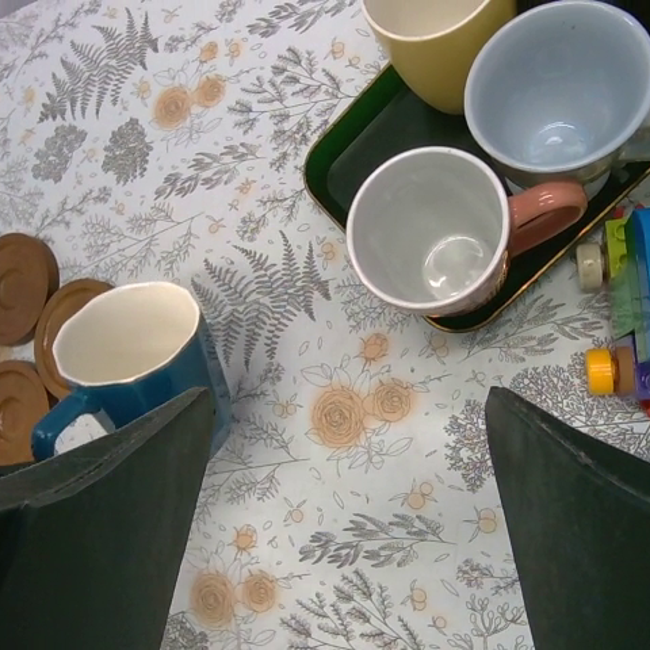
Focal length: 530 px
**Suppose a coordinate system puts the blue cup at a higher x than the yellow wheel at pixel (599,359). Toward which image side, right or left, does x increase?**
left

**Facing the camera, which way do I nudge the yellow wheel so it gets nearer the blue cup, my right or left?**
right

